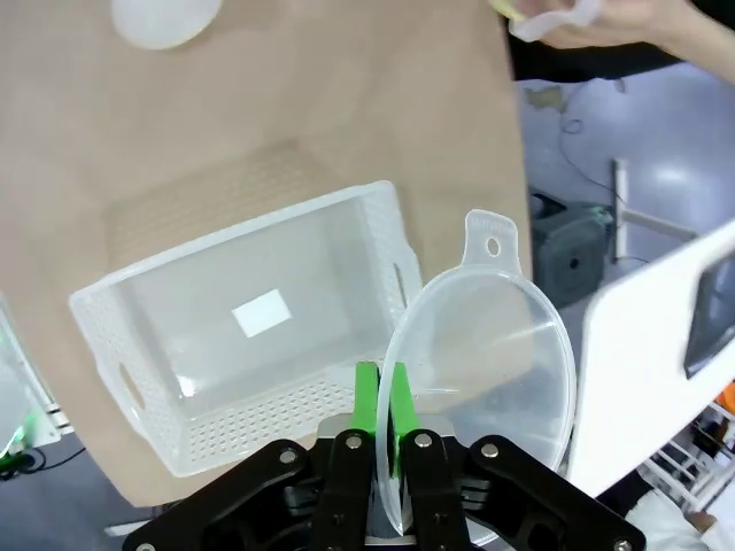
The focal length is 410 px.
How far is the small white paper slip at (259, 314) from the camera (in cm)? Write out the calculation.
Actual size ≈ 5.3 cm
Edge pixels: (239, 324), (285, 302)
Apparent size = √((285 − 239)² + (324 − 302)²) = 51 px
Depth = focal length × actual size ÷ apparent size = 410 × 5.3 ÷ 51 = 42.6 cm
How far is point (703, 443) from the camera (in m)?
2.590
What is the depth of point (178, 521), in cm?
7.3
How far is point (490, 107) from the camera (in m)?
0.415
